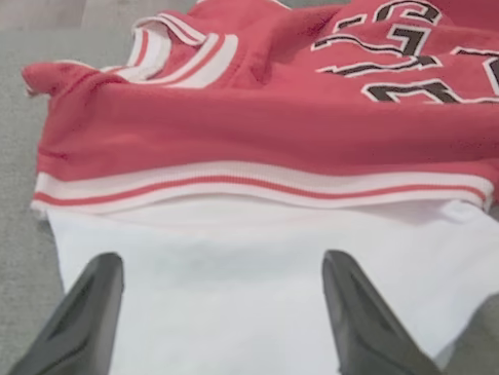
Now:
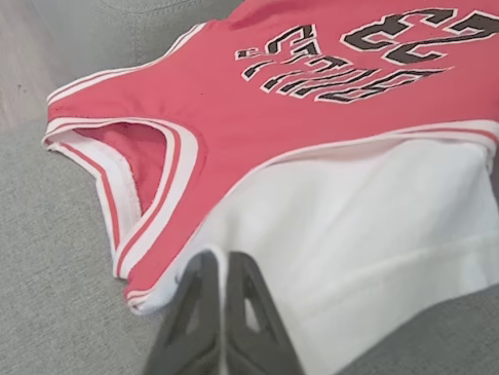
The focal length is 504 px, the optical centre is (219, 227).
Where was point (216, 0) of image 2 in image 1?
[346, 2]
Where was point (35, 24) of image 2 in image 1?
[176, 5]
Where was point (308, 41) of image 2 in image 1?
[423, 35]
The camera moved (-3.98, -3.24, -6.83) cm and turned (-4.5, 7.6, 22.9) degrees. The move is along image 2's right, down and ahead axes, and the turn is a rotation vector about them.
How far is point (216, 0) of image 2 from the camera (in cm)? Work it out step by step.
Match in image 1: (346, 2)
Lens distortion: small
Without the rotation = (346, 2) rotated by (4.5, -7.6, -22.9) degrees = (175, -63)
Disparity in y = -63 - 0 = -63 px
Pixels from centre = -63 - 227 = -290 px
Depth = (focal length · move down - pixels from centre · move ahead) / disparity = (504 · (-3.24) - (-290) · (-6.83)) / (-63) = (-1632.96 - 1980.7) / (-63) = -3613.66 / (-63) = 57.4 cm
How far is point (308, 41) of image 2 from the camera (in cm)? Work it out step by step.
Match in image 1: (423, 35)
Lens distortion: small
Without the rotation = (423, 35) rotated by (4.5, -7.6, -22.9) degrees = (259, -56)
Disparity in y = -56 - 41 = -97 px
Pixels from centre = -56 - 227 = -283 px
Depth = (focal length · move down - pixels from centre · move ahead) / disparity = (504 · (-3.24) - (-283) · (-6.83)) / (-97) = (-1632.96 - 1932.89) / (-97) = -3565.85 / (-97) = 36.8 cm
